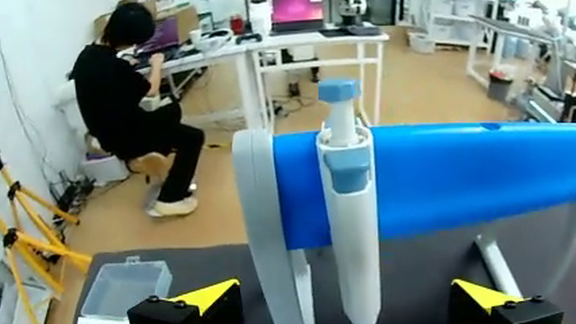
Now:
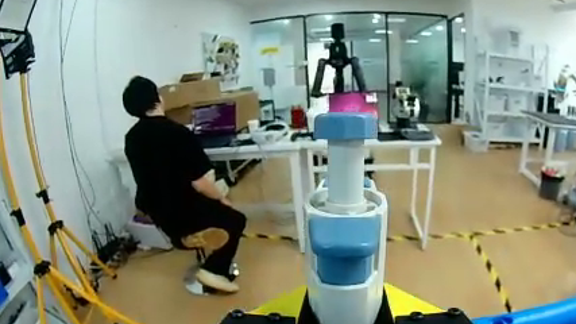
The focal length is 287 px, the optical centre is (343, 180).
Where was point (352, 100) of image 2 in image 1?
[296, 0]
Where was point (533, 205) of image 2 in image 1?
[481, 104]
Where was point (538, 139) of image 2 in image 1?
[486, 44]
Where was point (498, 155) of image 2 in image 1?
[444, 56]
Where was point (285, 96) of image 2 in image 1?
[223, 7]
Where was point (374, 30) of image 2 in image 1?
out of view
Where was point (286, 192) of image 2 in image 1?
[234, 97]
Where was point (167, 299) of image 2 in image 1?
[132, 229]
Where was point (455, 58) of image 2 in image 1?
out of view
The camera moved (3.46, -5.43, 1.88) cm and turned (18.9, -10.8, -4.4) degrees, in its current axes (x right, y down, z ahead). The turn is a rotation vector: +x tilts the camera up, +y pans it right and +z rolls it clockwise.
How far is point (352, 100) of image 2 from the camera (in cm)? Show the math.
In image 1: (296, 0)
Lens distortion: too large to triangulate
Estimated depth: about 191.0 cm
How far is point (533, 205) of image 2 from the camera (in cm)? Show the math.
In image 1: (481, 104)
Lens distortion: too large to triangulate
Estimated depth: about 225.2 cm
